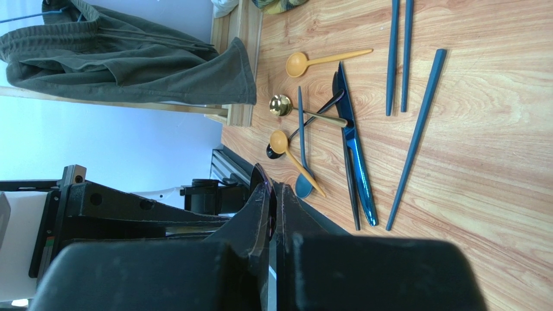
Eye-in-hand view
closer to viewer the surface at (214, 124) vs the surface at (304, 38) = the surface at (304, 38)
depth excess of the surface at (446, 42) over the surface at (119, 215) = 0.08 metres
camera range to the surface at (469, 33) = 0.24 metres
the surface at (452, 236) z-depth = 0.24 metres
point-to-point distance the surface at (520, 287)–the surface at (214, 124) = 0.80 metres
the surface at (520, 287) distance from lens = 0.20 metres
